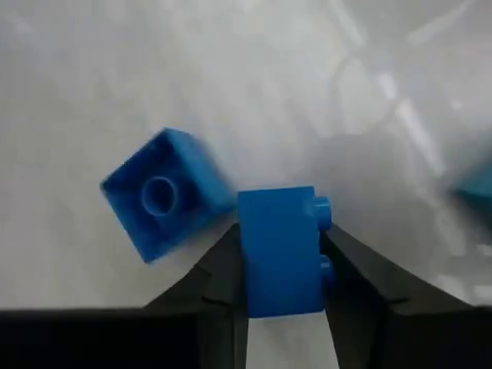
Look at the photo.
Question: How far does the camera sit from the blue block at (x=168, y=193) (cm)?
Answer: ~11.6 cm

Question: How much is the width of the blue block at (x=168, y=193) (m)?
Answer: ~0.038 m

